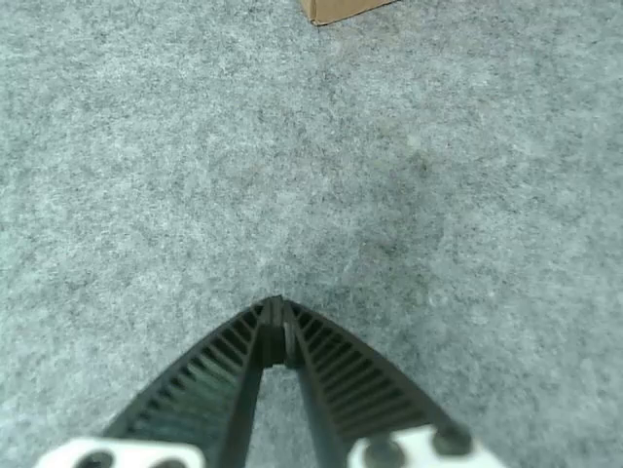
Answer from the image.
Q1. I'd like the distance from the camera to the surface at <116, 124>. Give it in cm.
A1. 18.6

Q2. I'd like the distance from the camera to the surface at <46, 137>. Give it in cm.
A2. 18.2

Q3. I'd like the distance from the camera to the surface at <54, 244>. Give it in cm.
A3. 16.7

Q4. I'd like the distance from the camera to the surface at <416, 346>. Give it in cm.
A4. 16.0

